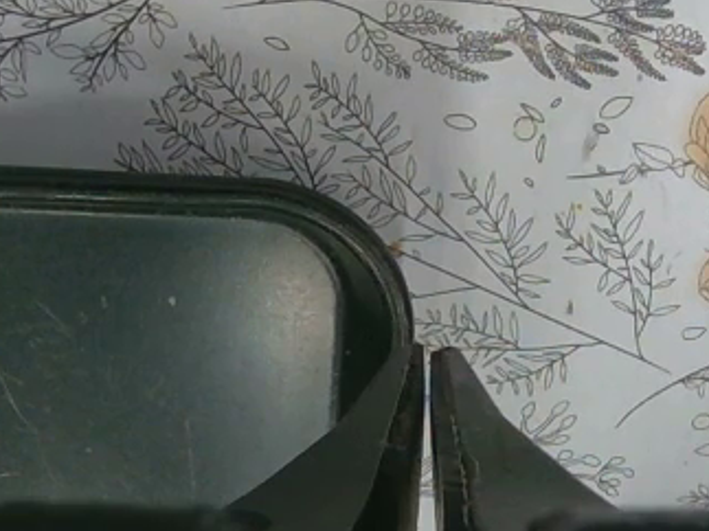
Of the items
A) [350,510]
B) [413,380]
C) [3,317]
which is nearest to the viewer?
[350,510]

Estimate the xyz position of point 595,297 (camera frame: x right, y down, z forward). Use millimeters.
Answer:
(66, 9, 228)

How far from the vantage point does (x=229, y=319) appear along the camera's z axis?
0.220m

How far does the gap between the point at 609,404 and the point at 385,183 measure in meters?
0.093

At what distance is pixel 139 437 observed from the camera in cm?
23.1

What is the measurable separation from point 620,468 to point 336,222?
0.118m

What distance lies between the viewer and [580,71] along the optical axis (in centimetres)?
20.6

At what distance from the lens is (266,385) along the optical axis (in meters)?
0.226

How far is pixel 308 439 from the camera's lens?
0.232 metres

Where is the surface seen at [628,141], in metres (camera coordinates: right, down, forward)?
(0.070, -0.031, 0.213)

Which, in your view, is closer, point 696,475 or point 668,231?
point 668,231

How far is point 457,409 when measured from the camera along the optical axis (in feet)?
0.362

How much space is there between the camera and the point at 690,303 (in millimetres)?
231

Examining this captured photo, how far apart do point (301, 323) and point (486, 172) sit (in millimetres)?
60

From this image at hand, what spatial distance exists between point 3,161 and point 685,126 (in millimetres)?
166

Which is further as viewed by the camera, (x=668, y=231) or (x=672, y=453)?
(x=672, y=453)

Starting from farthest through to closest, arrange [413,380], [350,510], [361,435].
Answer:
[413,380] → [361,435] → [350,510]

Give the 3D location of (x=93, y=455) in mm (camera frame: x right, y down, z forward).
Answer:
(-68, 50, 232)

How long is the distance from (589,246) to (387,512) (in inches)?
6.10

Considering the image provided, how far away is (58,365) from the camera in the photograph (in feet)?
0.733

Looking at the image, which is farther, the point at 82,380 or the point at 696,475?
the point at 696,475

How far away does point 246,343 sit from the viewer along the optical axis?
0.729 feet

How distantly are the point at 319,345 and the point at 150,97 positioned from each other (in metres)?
0.073
